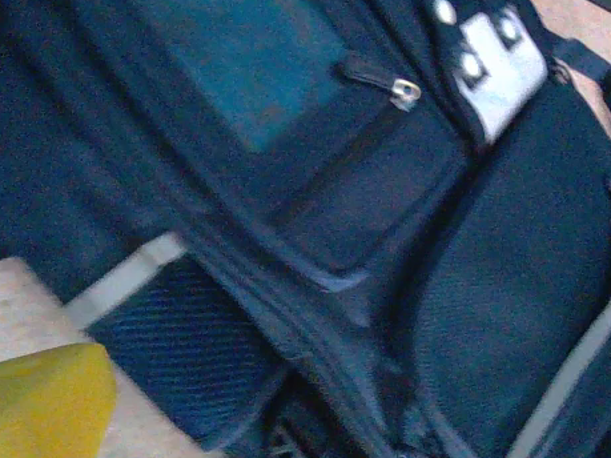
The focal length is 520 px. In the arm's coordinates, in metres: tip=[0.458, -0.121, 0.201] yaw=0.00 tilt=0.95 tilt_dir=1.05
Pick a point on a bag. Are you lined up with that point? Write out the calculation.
Bag: at (334, 135)
Going straight down, the gripper lands at: (170, 363)
Offset right in the picture ≈ 0.051 m
Offset up in the picture ≈ 0.095 m
Picture right, in the arm's axes = (cos(yaw), sin(yaw)) = (cos(0.00), sin(0.00)) = (1.000, 0.000)
Picture up, in the arm's axes = (-sin(yaw), cos(yaw)) = (0.000, 1.000)
Move = offset right · picture right + offset up · picture up = 0.051 · (1.000, 0.000) + 0.095 · (0.000, 1.000) = (0.051, 0.095) m
New position = tip + move = (0.458, -0.121) + (0.051, 0.095) = (0.509, -0.026) m
Length of the move = √(0.051² + 0.095²) = 0.108 m
Lined up (within 0.02 m)? 0.108 ≥ 0.02, so no
